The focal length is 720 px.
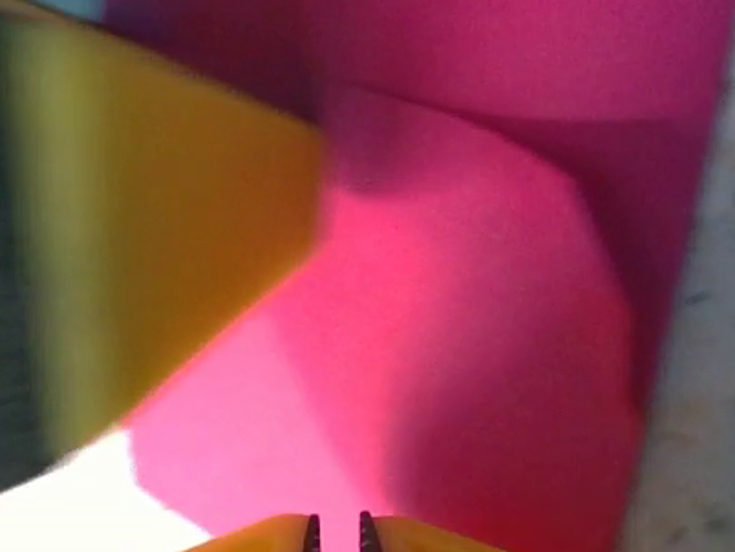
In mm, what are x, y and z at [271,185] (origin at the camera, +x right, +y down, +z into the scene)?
(-10, -9, 73)

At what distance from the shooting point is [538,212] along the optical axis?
0.078 metres

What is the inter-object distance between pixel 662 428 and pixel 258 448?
0.069 m

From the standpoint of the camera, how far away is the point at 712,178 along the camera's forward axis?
0.067m

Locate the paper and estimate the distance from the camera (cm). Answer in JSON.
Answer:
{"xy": [511, 19], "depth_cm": 7.4}

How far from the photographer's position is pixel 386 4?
8.2 centimetres

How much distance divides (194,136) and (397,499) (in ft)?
0.214

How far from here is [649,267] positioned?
0.072m

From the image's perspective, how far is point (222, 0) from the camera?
3.84 inches

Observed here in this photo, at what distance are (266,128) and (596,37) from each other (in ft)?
0.108

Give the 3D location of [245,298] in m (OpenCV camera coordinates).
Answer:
(-0.012, 0.002, 0.073)

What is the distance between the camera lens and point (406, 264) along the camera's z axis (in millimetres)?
91

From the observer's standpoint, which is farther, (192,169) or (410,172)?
(410,172)

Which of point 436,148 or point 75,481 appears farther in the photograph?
point 75,481

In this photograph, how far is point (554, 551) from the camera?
0.295 ft

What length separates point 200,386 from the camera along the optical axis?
128mm

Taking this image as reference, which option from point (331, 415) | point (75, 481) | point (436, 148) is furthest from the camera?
point (75, 481)

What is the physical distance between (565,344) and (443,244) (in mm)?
18
